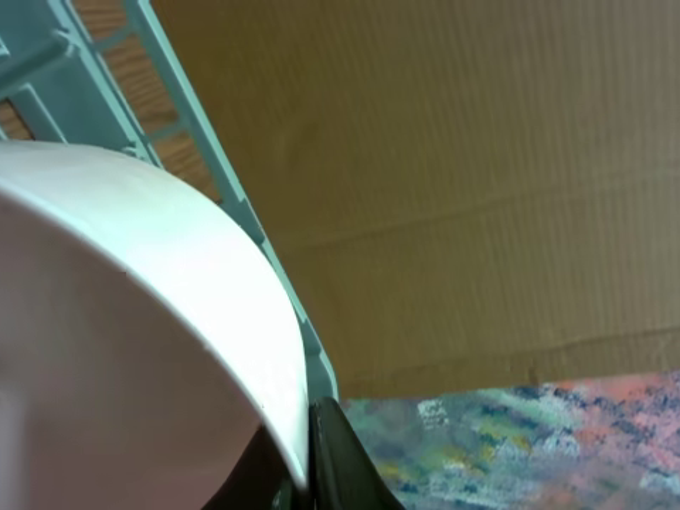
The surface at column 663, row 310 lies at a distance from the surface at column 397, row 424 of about 30.4 centimeters.
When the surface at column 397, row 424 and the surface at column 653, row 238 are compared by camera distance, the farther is the surface at column 397, row 424.
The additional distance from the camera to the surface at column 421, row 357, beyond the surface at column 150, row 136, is 25.4 centimeters.
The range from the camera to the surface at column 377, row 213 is 42.9 centimeters.
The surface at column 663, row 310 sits 43.5 centimeters from the camera.
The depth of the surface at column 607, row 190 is 39.2 centimeters.
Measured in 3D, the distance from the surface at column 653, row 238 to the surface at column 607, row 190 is 6.2 centimeters.
